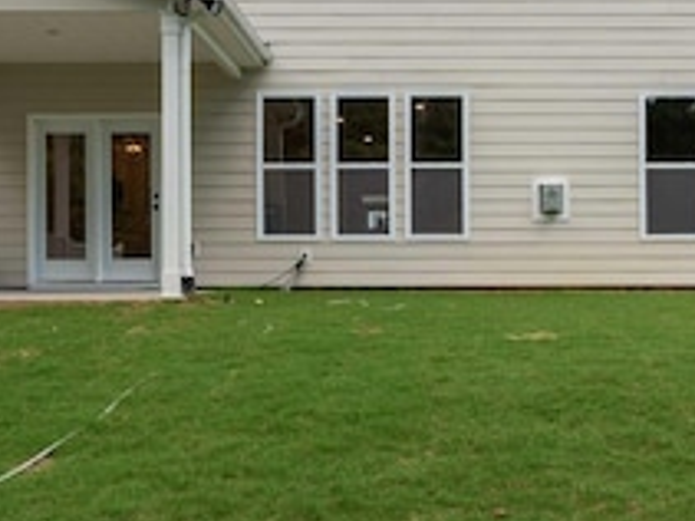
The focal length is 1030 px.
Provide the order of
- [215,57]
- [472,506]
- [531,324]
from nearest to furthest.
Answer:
1. [472,506]
2. [531,324]
3. [215,57]

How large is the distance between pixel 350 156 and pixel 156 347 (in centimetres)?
496

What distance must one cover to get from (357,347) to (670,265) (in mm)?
5650

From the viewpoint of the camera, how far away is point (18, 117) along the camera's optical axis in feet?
39.8

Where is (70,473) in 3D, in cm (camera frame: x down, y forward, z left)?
(94, 495, 121)

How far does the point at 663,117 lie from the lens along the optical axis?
11.2 metres

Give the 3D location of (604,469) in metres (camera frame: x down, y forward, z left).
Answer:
(0.91, 4.43, -1.13)

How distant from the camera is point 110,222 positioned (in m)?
12.1

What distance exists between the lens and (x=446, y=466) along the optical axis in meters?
4.61

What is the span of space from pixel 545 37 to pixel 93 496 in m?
8.17

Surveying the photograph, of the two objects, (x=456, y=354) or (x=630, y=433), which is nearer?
(x=630, y=433)

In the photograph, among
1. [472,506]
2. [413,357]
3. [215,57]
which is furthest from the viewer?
[215,57]

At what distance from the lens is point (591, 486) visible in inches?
169

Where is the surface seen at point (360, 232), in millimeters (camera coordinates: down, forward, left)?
(-326, 11587, -189)

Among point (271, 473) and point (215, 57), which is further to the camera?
point (215, 57)

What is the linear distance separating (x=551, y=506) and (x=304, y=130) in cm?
796

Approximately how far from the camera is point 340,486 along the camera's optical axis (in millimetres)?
4506

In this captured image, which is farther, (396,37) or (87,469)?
(396,37)

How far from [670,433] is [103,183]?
857 cm

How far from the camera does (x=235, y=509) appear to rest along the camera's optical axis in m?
4.42

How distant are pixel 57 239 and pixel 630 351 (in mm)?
7840

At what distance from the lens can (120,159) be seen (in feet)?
39.5

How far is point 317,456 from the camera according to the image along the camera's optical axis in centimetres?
485
